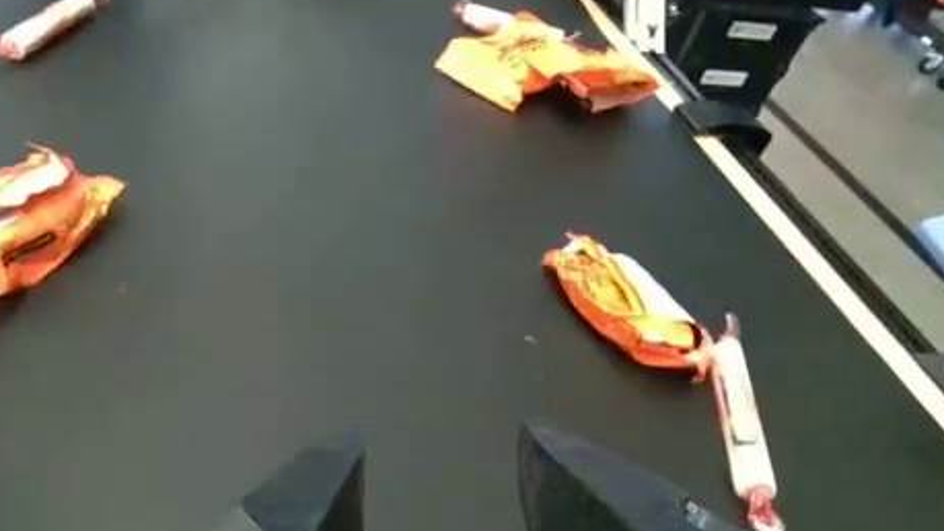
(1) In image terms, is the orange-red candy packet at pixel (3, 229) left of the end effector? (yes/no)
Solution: Yes.
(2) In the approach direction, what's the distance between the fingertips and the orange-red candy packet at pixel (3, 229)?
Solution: Approx. 0.119 m.
